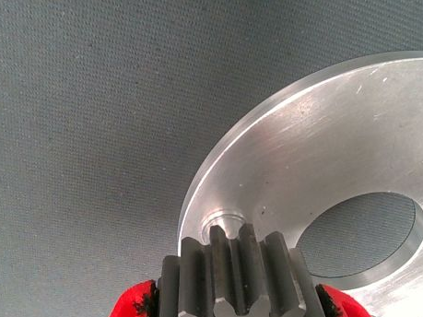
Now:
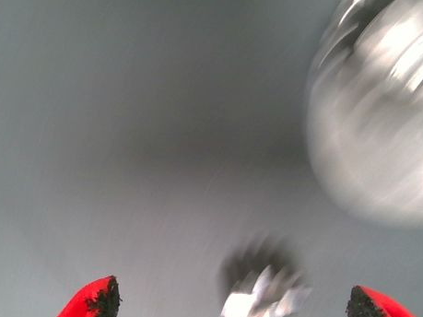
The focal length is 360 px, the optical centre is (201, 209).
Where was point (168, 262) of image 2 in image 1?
out of view
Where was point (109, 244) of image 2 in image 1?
out of view
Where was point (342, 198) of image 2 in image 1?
out of view
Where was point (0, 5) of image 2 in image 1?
out of view
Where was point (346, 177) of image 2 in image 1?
out of view
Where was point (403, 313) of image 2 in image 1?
on the gripper
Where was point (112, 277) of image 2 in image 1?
on the gripper
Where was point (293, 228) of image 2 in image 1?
out of view
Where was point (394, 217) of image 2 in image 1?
out of view
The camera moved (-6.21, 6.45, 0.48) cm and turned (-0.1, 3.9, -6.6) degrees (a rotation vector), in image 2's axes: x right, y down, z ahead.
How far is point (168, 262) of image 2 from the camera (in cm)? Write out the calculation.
Same point in image 1: out of view, so can't triangulate
Estimated depth ≈ 18.4 cm
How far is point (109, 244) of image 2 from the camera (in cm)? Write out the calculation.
Same point in image 1: out of view, so can't triangulate
Estimated depth ≈ 17.4 cm
